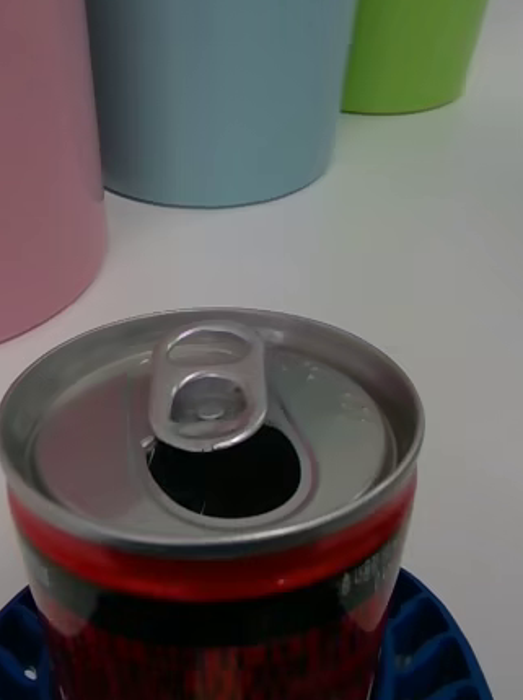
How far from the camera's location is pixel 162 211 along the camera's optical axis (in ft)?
1.056

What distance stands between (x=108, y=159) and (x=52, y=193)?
100 mm

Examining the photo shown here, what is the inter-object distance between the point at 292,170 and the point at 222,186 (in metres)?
0.039

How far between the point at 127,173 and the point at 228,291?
9.5 cm

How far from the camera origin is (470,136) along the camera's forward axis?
403 millimetres

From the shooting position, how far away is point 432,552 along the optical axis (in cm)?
18.3

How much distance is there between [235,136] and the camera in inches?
11.86

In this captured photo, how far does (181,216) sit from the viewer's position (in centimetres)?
32.0

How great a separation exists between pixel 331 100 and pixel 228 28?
0.253ft

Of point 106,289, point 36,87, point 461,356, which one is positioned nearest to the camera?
point 36,87

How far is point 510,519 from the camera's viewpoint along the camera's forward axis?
7.56 inches

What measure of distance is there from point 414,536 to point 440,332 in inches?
3.85

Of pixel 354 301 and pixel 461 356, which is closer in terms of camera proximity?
pixel 461 356

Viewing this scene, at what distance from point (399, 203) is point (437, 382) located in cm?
13.4

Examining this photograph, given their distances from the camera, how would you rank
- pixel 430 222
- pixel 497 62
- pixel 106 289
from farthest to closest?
pixel 497 62
pixel 430 222
pixel 106 289

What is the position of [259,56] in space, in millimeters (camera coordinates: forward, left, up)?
(280, 1, 128)

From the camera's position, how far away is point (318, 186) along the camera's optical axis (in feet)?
1.135

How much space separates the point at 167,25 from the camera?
266 mm

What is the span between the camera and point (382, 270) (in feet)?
0.949

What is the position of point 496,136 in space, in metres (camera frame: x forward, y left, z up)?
(0.404, -0.145, 0.132)

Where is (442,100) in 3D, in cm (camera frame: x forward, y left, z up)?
(43.0, -11.9, 16.5)

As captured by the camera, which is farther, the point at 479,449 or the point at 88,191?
the point at 88,191
